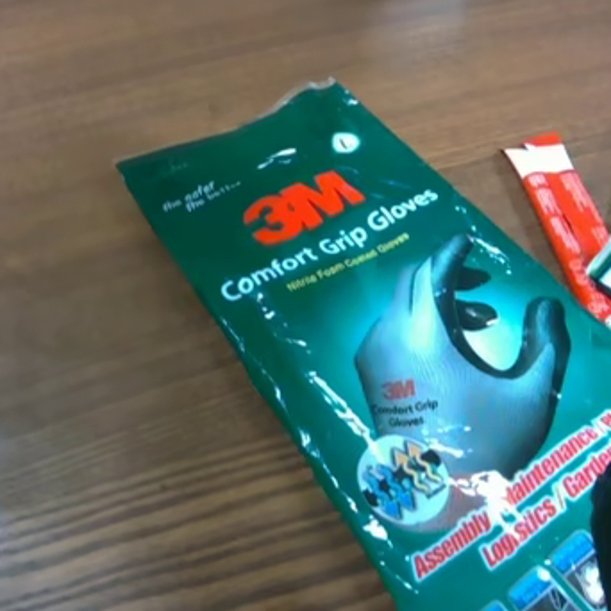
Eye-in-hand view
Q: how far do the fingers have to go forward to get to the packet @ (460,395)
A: 10.7 cm
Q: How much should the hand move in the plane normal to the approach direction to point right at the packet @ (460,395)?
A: 6.1 cm to the right, then 5.9 cm down
